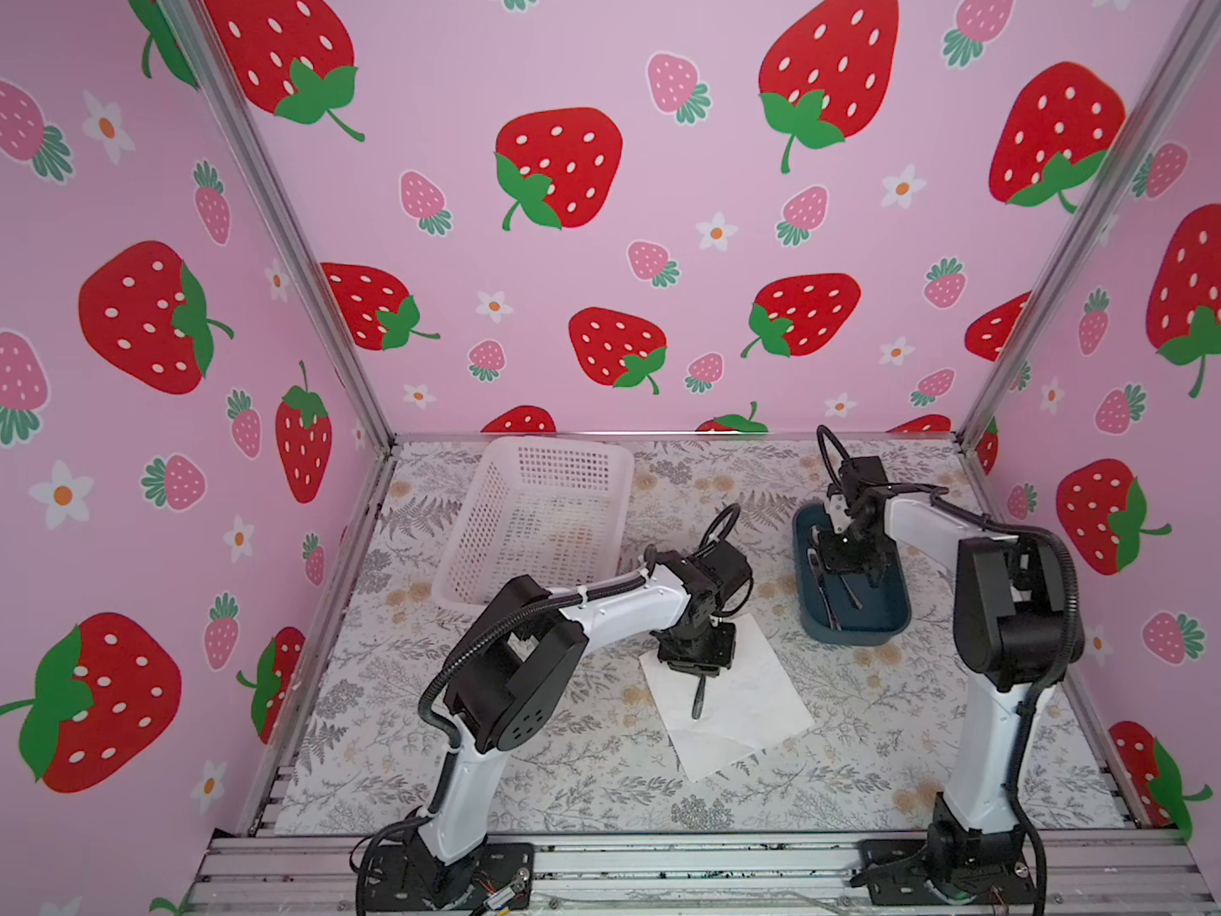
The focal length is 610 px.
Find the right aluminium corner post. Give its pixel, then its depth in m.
(1053, 318), 1.036 m
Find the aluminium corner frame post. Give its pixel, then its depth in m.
(377, 393), 1.194 m
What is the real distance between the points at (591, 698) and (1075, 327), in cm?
95.2
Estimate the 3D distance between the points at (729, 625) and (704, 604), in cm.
16.2
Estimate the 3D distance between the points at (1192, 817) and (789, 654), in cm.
52.0
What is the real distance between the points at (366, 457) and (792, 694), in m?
0.938
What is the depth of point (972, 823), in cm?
64.2
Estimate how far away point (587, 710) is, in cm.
89.3
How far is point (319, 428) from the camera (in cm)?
105.6
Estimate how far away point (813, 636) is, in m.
0.955
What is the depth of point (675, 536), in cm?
109.8
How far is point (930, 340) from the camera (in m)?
1.121
